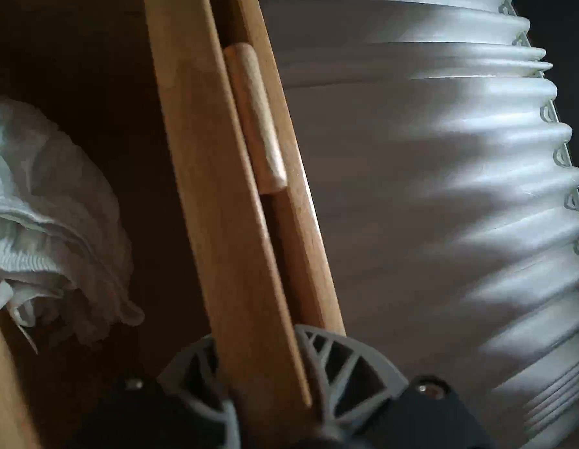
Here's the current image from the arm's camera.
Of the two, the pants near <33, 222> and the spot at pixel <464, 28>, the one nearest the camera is the pants near <33, 222>.
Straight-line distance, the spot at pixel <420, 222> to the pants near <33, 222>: 1.22 metres.
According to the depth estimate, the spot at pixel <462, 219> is 1.25 metres from the camera.
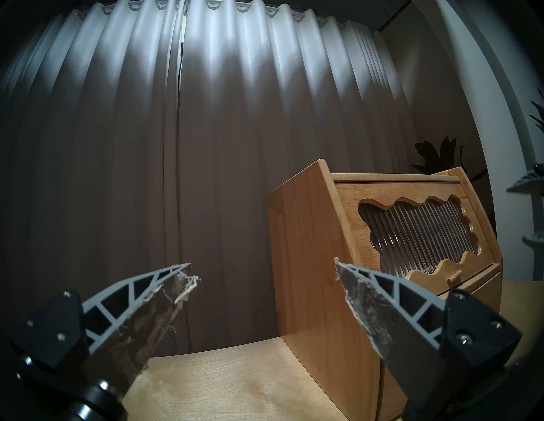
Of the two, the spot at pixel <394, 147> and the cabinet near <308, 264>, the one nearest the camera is the cabinet near <308, 264>.
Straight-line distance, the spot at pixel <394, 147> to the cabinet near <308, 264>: 1.58 metres.
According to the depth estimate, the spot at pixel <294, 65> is 1.39 metres from the camera.
